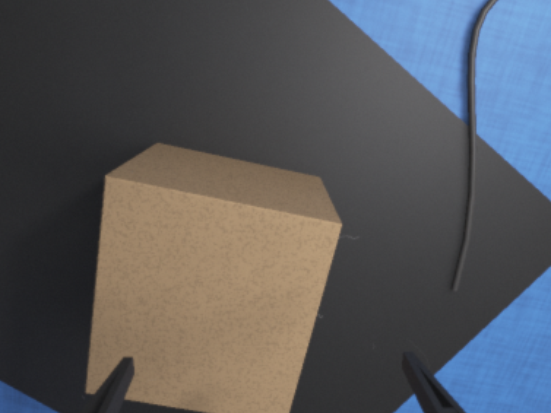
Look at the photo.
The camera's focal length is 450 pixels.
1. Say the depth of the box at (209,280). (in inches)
8.3
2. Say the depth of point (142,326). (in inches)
8.6
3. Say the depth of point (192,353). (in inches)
8.8
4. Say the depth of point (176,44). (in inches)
10.8
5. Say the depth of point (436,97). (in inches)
11.3
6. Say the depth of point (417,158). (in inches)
11.6
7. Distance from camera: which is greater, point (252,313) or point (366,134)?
point (366,134)
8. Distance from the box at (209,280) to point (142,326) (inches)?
1.7
